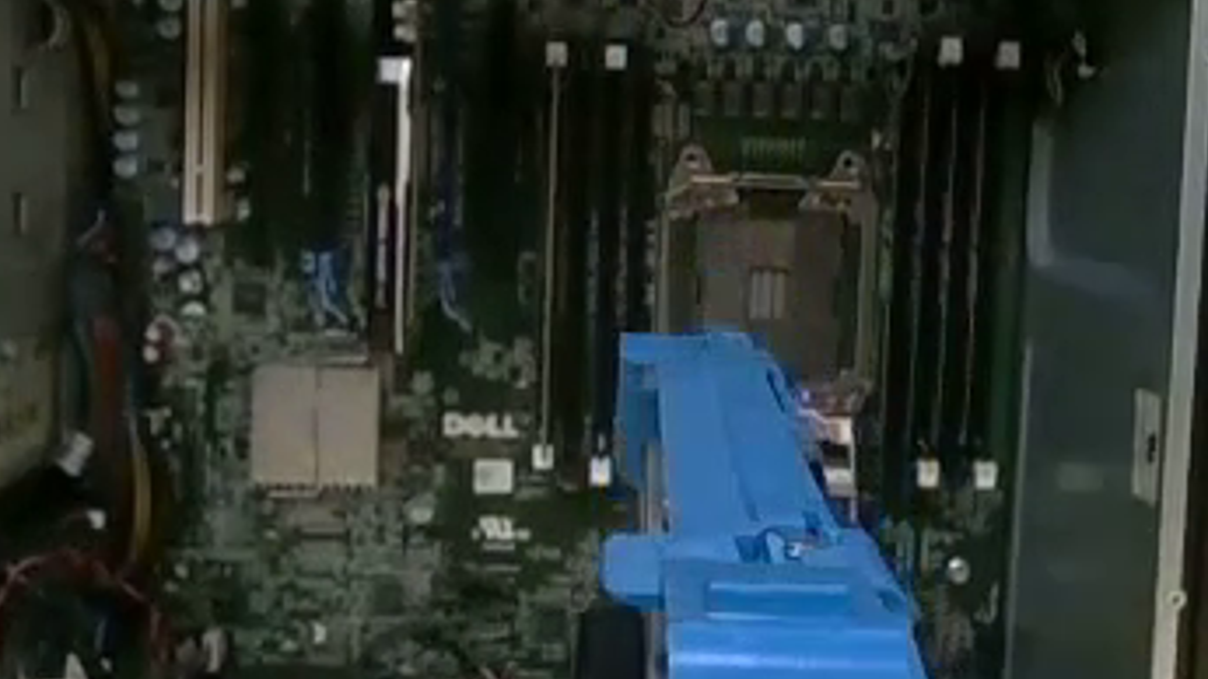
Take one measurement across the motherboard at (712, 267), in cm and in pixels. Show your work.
Physical span ≈ 31.2 cm
Endpoints: (144, 294), (1019, 253)
Apparent span = √((1019 - 144)² + (294 - 253)²) = 876 px
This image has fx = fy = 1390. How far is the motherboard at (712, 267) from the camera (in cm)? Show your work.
Depth = focal length × physical span / apparent span = 1390 × 31.2 / 876 = 49.5 cm
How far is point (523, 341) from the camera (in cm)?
49.7
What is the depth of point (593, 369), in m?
0.496
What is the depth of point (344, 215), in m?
0.489
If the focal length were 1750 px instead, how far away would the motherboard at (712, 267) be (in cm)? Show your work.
Depth = focal length × physical span / apparent span = 1750 × 31.2 / 876 = 62.3 cm
